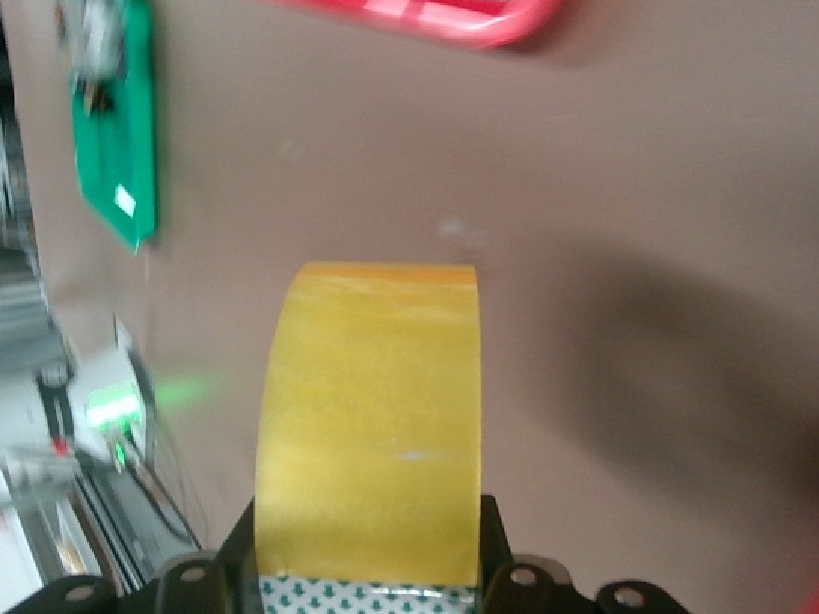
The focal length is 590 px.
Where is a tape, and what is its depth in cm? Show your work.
Pixel: (368, 460)
Edges: (258, 452), (479, 459)
Size in the image = sqrt((479 - 258)**2 + (459 - 452)**2) = 221 px
Actual size ~ 4.9 cm
Depth = focal length * actual size / size in the image = 590 * 4.9 / 221 = 13.1 cm
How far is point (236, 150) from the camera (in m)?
0.58
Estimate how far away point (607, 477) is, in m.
0.34
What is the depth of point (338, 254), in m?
0.49
